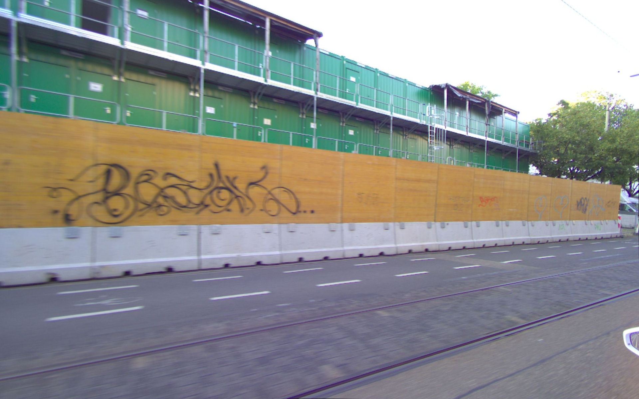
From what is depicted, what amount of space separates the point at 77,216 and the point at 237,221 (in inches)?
126

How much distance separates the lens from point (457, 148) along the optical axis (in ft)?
76.6

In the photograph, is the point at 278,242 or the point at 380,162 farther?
the point at 380,162

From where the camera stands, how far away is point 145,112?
1158cm

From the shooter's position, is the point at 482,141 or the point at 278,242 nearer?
the point at 278,242

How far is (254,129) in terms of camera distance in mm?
14064

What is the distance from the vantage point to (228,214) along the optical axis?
8003 millimetres

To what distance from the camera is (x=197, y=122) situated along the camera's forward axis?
11.8 metres

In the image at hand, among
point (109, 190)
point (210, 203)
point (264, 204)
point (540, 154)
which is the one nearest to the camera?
point (109, 190)

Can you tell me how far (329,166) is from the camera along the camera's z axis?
943cm

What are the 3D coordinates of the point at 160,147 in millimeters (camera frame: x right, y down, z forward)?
(-3524, -1140, 7144)

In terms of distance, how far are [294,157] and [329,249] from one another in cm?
269

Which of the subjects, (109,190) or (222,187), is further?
(222,187)

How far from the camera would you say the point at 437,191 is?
38.8 feet

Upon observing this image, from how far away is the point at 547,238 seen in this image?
15673 mm

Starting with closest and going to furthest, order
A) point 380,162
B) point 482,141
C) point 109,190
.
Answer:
1. point 109,190
2. point 380,162
3. point 482,141

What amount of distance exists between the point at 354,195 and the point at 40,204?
7291 millimetres

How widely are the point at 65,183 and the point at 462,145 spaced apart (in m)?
23.2

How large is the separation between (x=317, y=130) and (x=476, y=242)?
8574 mm

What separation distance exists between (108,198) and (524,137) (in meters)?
32.8

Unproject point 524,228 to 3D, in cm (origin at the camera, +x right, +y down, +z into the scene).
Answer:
(909, 114, 1470)

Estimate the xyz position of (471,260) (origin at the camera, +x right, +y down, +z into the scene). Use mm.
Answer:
(4235, 1586, 9262)

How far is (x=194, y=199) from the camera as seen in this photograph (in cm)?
757
